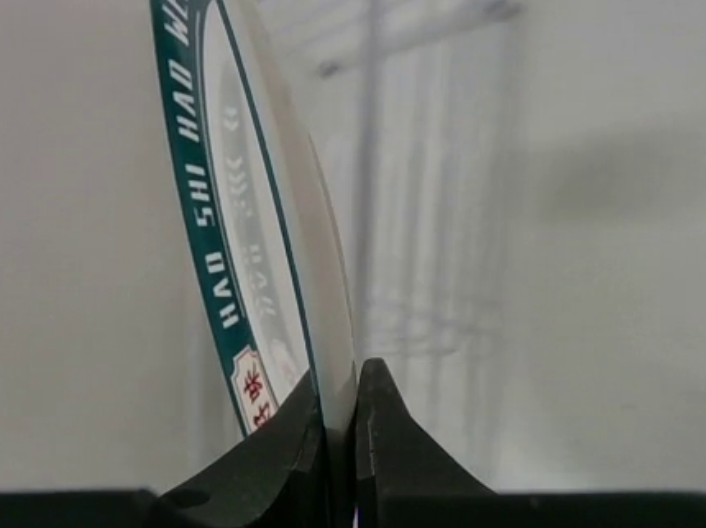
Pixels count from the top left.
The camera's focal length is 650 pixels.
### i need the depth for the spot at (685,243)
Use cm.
28.5

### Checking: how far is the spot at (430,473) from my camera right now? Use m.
0.080

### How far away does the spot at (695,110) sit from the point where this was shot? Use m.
0.281

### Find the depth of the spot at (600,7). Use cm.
32.8

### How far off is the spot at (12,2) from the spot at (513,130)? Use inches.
26.3

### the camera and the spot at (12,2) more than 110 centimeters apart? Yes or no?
No.

